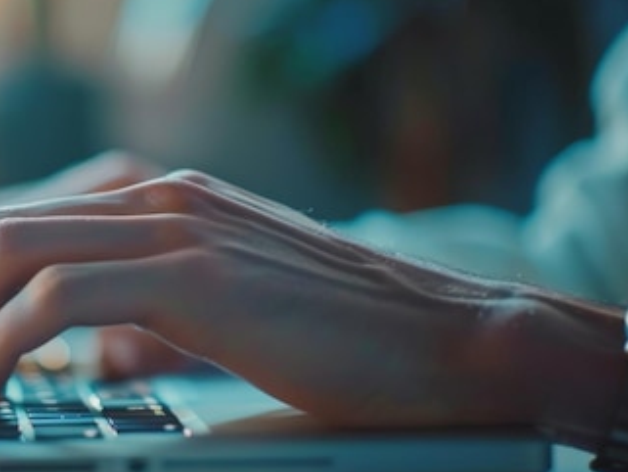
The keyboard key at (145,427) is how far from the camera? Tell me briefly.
Looks like 50.6cm.

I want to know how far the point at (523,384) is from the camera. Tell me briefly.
It's 50.6cm away.

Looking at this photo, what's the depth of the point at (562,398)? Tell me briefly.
50.9cm.

